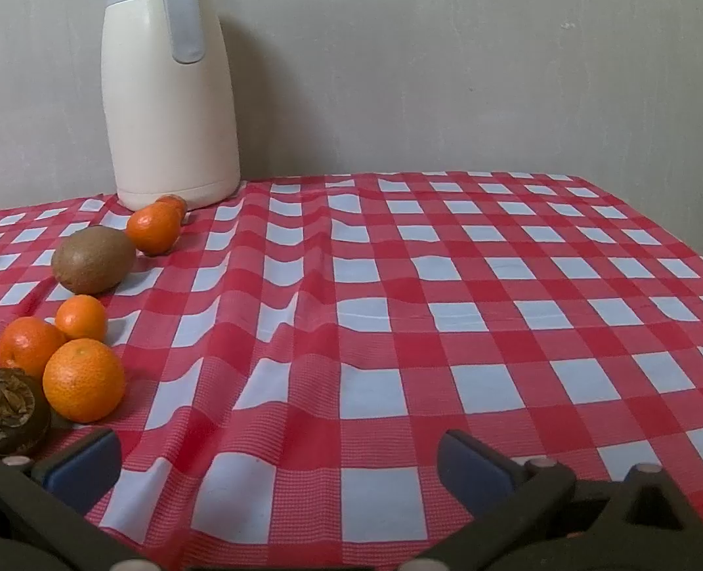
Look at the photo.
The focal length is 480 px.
The camera is separated from pixel x=401, y=403 by 21.7 centimeters.
Pixel x=371, y=477 appears at a camera distance of 17.8 centimeters.
A straight line from pixel x=228, y=15 to pixel x=401, y=403 would be 47.4 centimeters long.
The distance from the camera to pixel x=430, y=99 is 55.9 centimeters.
The camera depth at pixel x=224, y=117 is 43.8 centimeters.
